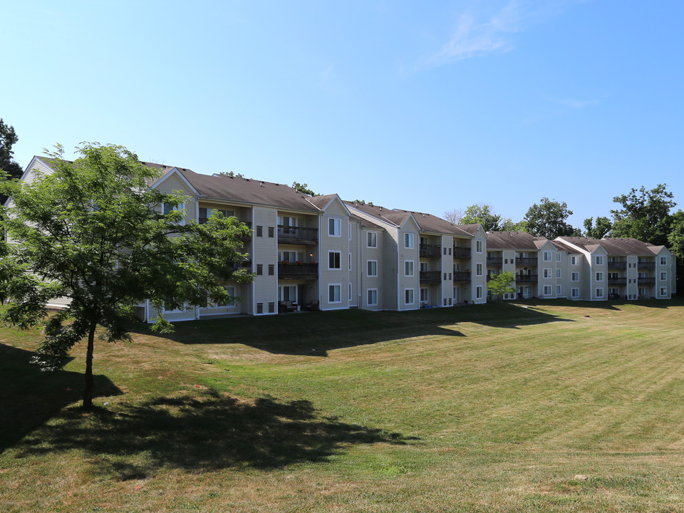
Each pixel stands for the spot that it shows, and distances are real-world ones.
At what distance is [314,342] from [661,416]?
18816 millimetres

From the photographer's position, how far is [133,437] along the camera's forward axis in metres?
12.5

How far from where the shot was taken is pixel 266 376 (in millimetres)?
20711

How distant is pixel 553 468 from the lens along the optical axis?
1005cm

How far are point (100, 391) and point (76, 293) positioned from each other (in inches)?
187

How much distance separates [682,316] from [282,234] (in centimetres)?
5460

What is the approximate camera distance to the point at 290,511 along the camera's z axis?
25.7ft

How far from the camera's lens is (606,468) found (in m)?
9.84

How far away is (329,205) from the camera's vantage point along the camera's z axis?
40.7m

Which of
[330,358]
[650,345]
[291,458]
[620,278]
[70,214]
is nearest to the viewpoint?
[291,458]

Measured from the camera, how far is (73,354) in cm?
2124

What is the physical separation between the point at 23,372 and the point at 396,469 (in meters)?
14.9

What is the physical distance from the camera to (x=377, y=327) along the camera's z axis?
37.3 metres

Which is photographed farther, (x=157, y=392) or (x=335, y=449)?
(x=157, y=392)

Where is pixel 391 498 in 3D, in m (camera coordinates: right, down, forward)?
(0.88, 4.27, 8.23)

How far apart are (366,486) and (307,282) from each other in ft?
105

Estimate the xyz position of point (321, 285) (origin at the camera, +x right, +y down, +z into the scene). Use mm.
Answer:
(-1748, 2500, 40294)

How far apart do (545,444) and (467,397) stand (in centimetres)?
541

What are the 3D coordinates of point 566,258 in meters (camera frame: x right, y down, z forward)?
(36.76, 0.31, 75.99)

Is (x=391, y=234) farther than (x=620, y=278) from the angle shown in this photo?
No

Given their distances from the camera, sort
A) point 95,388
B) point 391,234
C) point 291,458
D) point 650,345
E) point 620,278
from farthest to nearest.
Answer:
1. point 620,278
2. point 391,234
3. point 650,345
4. point 95,388
5. point 291,458

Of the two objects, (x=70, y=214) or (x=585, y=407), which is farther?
(x=585, y=407)

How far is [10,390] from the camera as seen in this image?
15.4 meters
